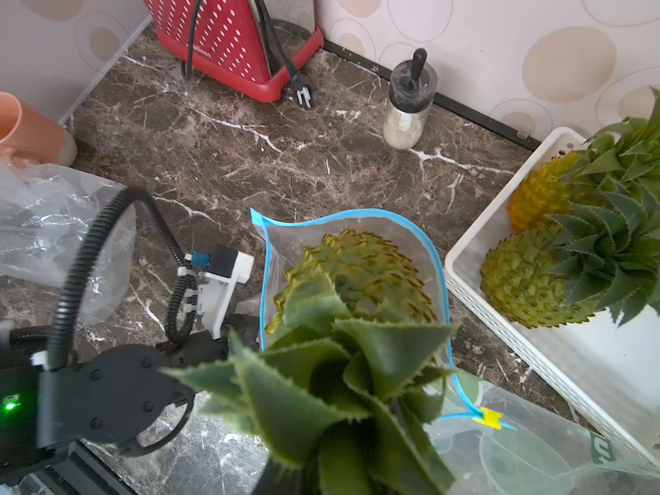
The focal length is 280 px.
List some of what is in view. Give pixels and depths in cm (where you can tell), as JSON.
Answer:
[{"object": "pineapple", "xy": [359, 274]}, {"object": "white perforated basket", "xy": [499, 321], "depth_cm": 33.8}]

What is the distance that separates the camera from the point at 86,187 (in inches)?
13.86

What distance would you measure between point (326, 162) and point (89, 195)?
320mm

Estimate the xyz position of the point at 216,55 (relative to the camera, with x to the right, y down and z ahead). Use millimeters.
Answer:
(-186, -296, 464)

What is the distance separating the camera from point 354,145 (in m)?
0.474

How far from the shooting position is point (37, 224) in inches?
16.23

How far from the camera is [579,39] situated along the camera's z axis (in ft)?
1.095

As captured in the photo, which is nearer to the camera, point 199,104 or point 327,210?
point 327,210

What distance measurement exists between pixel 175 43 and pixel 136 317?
1.473 ft

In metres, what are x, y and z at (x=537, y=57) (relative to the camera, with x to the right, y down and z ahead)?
(0.293, -0.250, 0.376)

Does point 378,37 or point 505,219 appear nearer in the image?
point 505,219

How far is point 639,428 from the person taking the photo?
0.341 meters

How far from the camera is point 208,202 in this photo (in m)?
0.474

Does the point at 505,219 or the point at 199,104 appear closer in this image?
the point at 505,219

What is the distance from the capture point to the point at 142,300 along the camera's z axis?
1.463 ft

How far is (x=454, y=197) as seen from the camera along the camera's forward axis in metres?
0.438

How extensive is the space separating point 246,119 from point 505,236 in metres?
0.472

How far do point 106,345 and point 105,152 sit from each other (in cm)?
31.5
